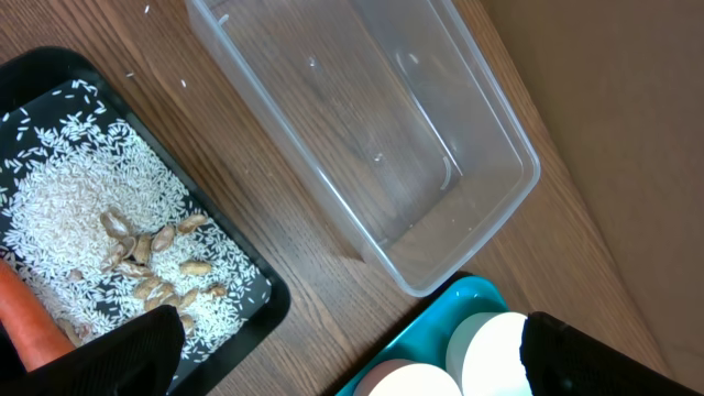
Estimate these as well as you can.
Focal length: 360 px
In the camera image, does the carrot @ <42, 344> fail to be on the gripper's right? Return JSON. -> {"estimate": "yes"}
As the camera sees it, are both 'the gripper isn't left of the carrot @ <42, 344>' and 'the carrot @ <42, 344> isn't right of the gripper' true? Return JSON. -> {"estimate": "yes"}
